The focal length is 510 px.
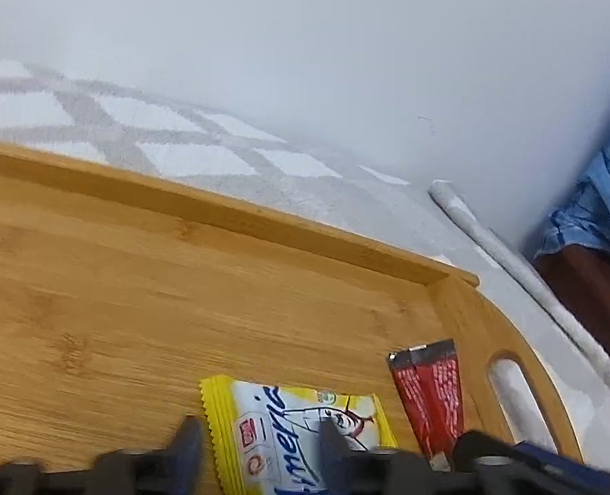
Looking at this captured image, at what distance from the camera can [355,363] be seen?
257mm

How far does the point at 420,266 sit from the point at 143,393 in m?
0.214

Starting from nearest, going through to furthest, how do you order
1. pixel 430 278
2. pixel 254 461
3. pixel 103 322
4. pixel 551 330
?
pixel 254 461
pixel 103 322
pixel 430 278
pixel 551 330

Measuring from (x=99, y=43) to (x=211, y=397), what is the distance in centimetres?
47.1

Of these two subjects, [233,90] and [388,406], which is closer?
[388,406]

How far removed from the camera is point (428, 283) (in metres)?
0.351

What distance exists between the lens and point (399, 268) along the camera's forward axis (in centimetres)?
34.0

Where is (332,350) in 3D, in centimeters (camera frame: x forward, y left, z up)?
(25.7, -1.5, -5.3)

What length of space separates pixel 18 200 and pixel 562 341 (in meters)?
0.459

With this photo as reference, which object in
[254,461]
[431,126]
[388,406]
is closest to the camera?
[254,461]

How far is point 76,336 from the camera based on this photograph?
0.194 metres

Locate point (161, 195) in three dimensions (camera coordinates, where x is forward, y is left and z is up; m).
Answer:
(0.282, 0.082, 0.031)

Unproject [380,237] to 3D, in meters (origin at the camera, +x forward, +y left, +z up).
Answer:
(0.417, -0.062, 0.009)

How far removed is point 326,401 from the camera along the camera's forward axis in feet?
0.679

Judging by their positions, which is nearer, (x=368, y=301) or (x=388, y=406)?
(x=388, y=406)

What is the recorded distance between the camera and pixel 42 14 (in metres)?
0.471

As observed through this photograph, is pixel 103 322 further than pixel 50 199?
No

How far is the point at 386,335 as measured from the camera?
11.34 inches

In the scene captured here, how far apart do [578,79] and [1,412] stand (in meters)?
0.713

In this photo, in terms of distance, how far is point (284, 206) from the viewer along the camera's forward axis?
385mm

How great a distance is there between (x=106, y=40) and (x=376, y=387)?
47.4 centimetres

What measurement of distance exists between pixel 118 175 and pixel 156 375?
0.425ft

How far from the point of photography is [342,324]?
27.7 cm
